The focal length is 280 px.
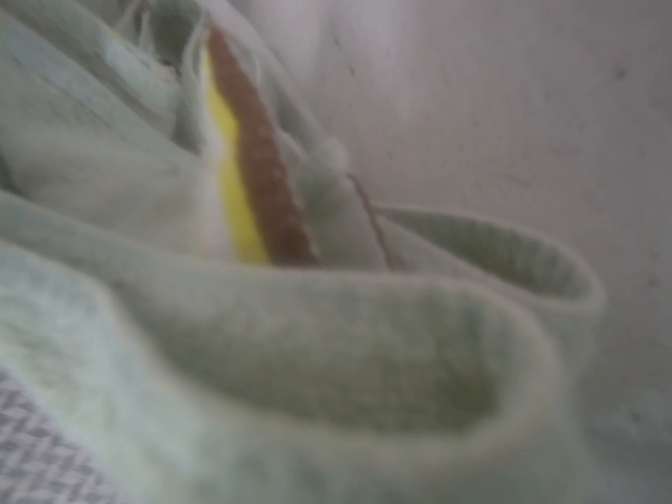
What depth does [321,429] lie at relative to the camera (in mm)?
57

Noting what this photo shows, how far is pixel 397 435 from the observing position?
5.9 centimetres

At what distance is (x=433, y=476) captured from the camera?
0.05 meters

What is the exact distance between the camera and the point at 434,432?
0.06 m

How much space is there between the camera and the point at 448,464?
0.181ft
